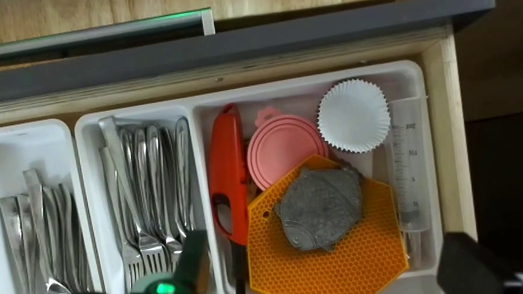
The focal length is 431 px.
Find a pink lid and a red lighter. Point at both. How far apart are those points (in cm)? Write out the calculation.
Pink lid: pixel (282, 147), depth ≈ 47.6 cm
Red lighter: pixel (227, 168), depth ≈ 46.2 cm
Difference in the image plane ≈ 6.6 cm
Depth difference = 47.6 - 46.2 = 1.4 cm
Distance = √(difference in the image plane² + depth difference²) = √(6.6² + 1.4²) = 6.7 cm
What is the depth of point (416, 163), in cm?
44.6
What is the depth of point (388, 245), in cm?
46.4
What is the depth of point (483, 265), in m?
0.133
